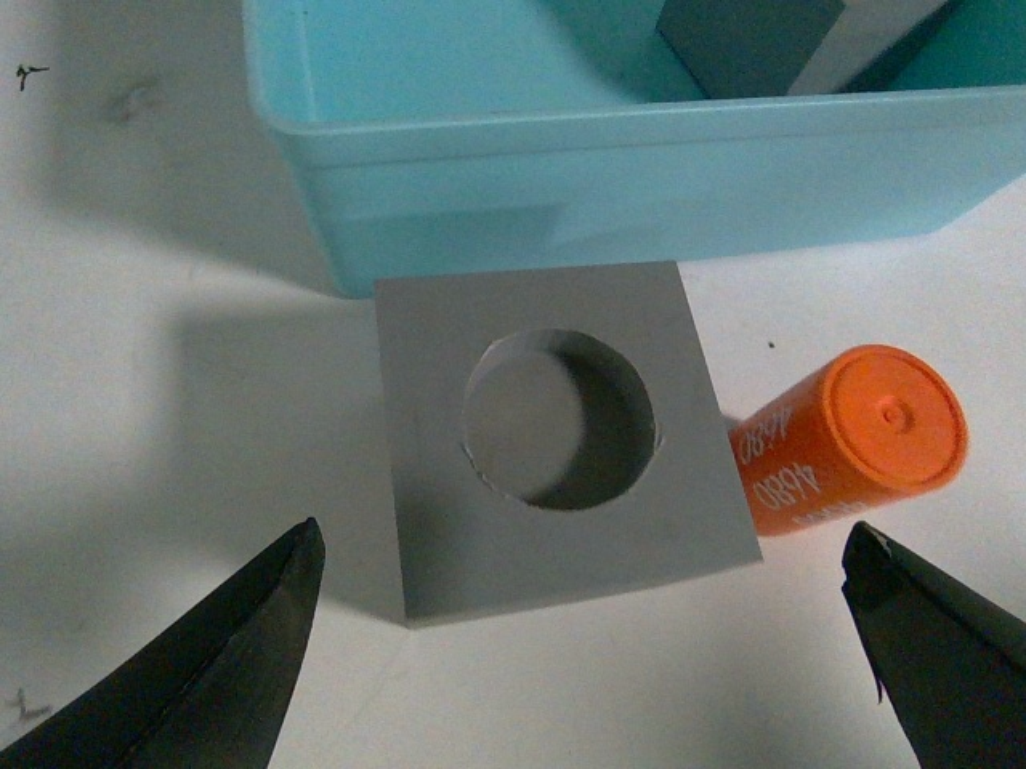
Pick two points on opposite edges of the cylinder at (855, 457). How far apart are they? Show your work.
Real size ≈ 4.3 cm
Edge pixels: (827, 366), (871, 507)
Size in the image = √((871 - 827)² + (507 - 366)²) = 148 px
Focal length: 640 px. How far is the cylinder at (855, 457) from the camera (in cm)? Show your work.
Depth = focal length · real size / size in the image = 640 · 4.3 / 148 = 18.6 cm
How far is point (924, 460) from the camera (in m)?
0.18
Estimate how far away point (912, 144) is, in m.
0.23
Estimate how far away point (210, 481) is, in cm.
22.6
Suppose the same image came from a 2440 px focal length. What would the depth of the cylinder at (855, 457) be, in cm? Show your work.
Depth = focal length · real size / size in the image = 2440 · 4.3 / 148 = 70.9 cm
